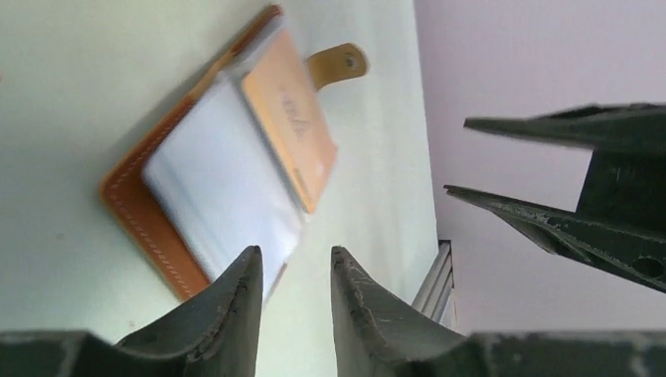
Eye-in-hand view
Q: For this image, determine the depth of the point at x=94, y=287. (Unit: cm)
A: 13.1
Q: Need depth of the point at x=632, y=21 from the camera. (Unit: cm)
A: 53.0
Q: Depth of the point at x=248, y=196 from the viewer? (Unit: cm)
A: 19.1
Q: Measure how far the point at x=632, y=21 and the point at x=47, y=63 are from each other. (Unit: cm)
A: 61.4
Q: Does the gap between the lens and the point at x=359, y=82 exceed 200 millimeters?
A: Yes.
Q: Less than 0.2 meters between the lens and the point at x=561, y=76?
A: No.
